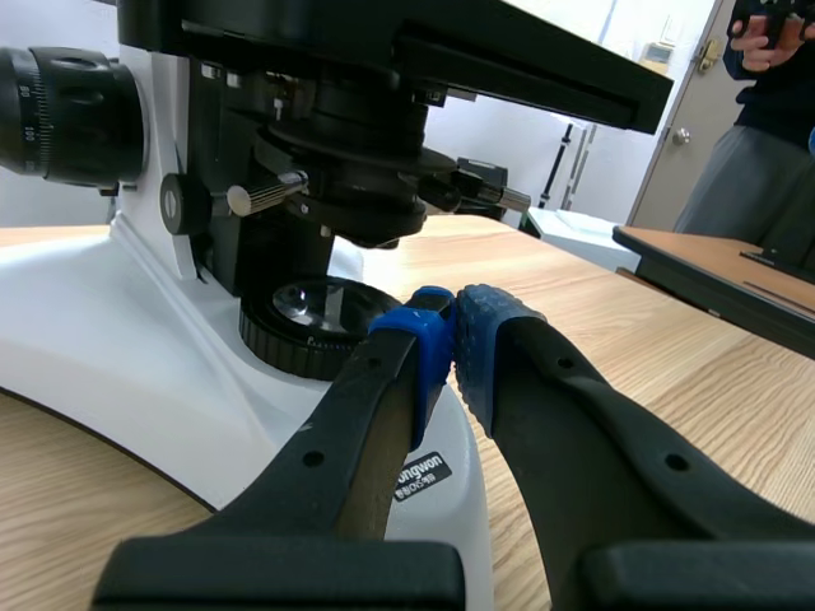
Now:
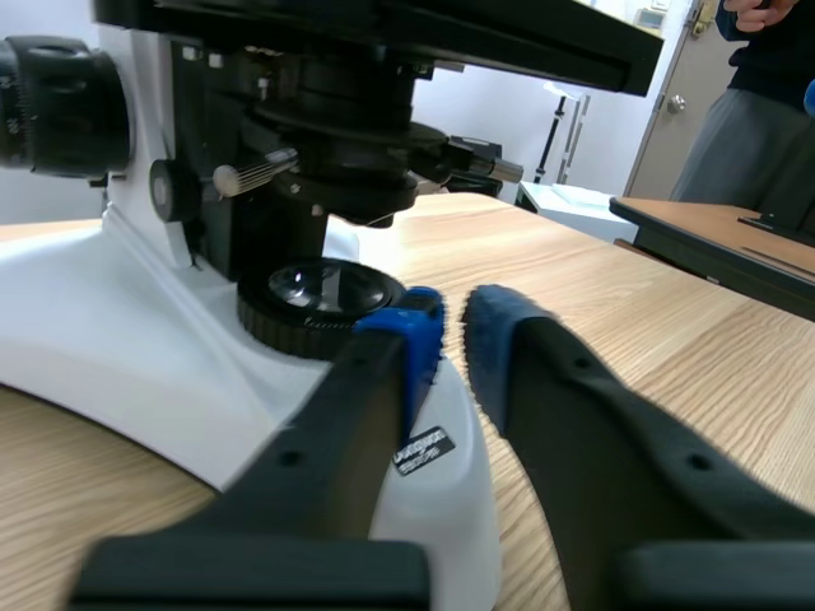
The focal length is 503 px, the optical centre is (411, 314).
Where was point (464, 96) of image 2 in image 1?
[472, 120]
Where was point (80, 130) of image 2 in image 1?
[95, 140]
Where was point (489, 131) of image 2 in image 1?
[496, 155]
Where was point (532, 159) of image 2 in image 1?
[538, 185]
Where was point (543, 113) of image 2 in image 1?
[550, 140]
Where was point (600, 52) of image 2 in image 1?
[611, 90]
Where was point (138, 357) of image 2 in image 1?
[137, 367]
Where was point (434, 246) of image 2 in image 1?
[438, 267]
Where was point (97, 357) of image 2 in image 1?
[97, 365]
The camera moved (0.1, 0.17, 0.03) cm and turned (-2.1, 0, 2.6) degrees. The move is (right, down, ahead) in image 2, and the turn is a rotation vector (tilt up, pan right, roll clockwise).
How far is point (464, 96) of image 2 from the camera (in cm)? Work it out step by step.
In image 1: (472, 120)
Lens distortion: small
Corrected for the turn = (472, 120) rotated by (2.1, 0, -2.6) degrees = (464, 96)
Parallax in x = 464 - 464 = 0 px, too small to triangulate
Depth by eye ~ 248.2 cm
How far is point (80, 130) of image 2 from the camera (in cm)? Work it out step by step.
In image 1: (95, 140)
Lens distortion: small
Corrected for the turn = (95, 140) rotated by (2.1, 0, -2.6) degrees = (83, 134)
Parallax in y = 134 - 130 = 4 px, too small to triangulate
Depth by eye ~ 19.3 cm
